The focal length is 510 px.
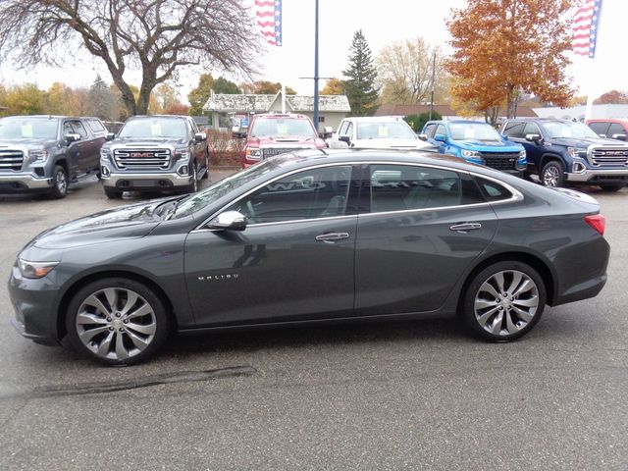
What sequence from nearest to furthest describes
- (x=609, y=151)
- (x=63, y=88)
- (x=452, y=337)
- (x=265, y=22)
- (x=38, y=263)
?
(x=38, y=263)
(x=452, y=337)
(x=609, y=151)
(x=265, y=22)
(x=63, y=88)

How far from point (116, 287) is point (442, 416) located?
93.9 inches

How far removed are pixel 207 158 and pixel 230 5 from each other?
30.1ft

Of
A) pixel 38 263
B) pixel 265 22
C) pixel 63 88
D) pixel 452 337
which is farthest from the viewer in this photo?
pixel 63 88

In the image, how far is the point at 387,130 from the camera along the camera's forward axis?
13.1m

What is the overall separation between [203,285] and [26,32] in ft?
68.7

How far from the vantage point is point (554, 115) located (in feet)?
199

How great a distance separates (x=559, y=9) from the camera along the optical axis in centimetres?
2128

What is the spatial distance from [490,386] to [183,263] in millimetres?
2308

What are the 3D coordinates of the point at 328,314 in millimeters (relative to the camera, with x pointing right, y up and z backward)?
(110, -608, -3934)

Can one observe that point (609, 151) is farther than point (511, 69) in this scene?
No

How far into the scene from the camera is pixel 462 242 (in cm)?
399

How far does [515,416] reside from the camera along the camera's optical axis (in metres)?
3.16

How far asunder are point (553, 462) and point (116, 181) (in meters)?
10.4

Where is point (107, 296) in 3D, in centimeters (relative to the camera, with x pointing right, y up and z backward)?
(-149, -44, -368)

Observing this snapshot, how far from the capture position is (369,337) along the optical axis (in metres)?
4.35

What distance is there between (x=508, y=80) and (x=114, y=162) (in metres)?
16.9

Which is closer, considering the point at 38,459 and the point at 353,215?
the point at 38,459

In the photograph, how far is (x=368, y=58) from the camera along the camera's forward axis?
77062 mm

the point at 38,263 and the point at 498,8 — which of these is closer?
the point at 38,263

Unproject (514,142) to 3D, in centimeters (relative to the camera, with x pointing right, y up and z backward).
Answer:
(572, 265, -1457)

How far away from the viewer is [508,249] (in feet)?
13.2

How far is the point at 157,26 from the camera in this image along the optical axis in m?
21.1
